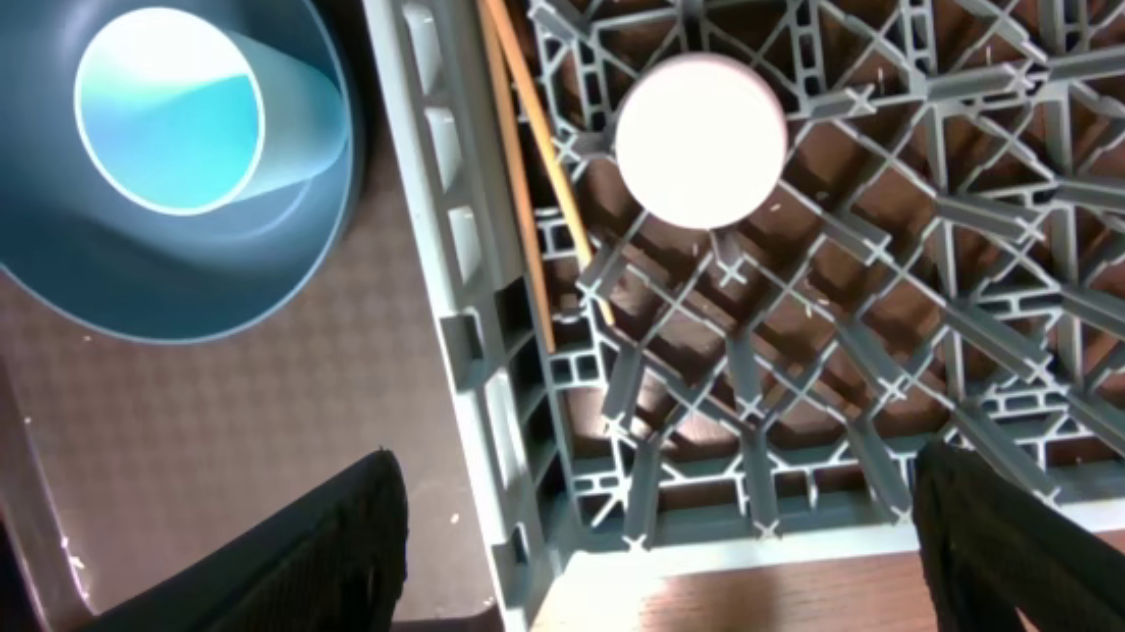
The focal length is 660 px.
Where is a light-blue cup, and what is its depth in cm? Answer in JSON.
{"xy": [210, 115], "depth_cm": 30.4}
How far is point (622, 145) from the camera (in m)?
0.22
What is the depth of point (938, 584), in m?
0.08
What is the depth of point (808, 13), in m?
0.29
